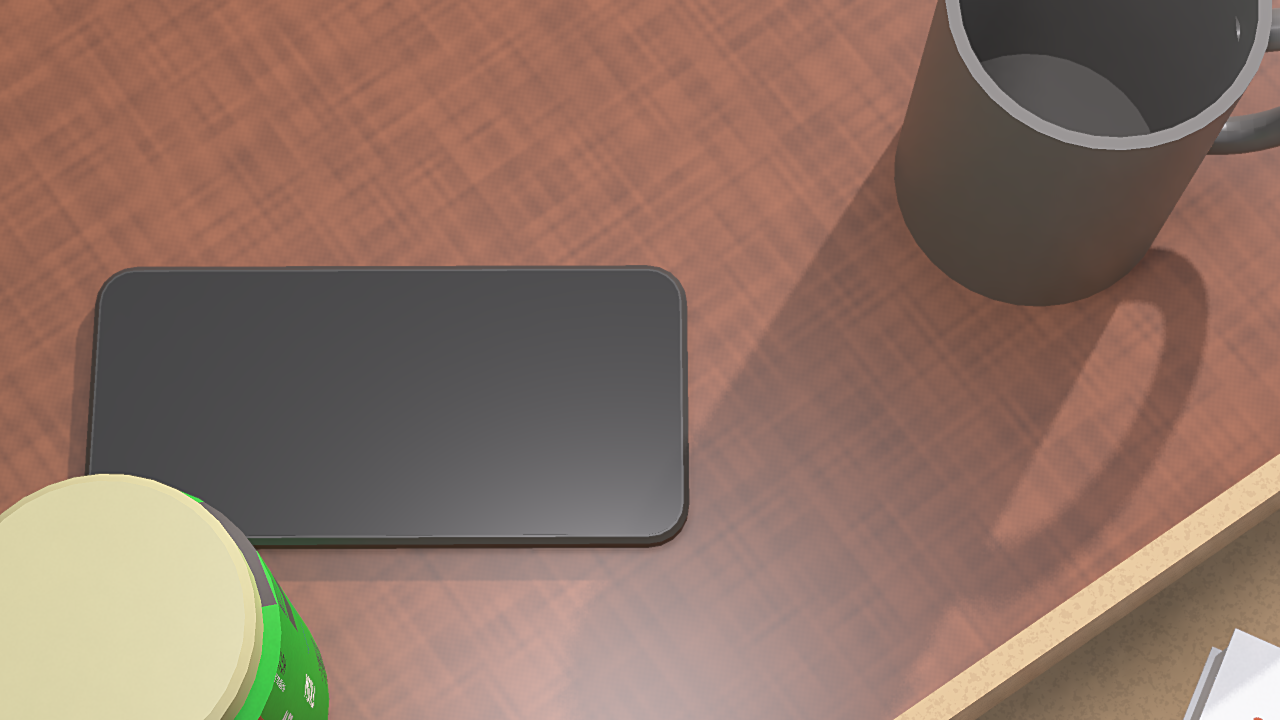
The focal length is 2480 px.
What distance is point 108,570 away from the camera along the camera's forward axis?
1.682 feet

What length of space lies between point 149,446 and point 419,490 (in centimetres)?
7.0

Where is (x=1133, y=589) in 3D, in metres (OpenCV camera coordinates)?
(0.110, 0.051, 0.553)

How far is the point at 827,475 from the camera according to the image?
0.638 metres

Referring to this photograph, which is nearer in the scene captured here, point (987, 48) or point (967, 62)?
point (967, 62)

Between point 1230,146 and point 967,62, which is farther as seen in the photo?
point 1230,146

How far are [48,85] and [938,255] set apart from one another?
0.796ft

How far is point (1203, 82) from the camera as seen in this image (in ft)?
1.995

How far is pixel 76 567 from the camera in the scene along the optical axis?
513 mm

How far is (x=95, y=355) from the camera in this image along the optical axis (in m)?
0.638

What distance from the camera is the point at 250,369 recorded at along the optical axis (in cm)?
63.7

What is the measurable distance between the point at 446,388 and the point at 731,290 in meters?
0.080

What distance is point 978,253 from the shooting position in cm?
62.7

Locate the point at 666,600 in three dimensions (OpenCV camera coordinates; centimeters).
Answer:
(0.7, 6.1, 62.8)

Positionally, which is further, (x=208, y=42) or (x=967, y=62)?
(x=208, y=42)

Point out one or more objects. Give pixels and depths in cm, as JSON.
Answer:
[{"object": "phone", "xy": [402, 401], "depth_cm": 63.5}]

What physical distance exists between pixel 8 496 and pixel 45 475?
1.1 cm

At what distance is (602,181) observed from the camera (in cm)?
66.1
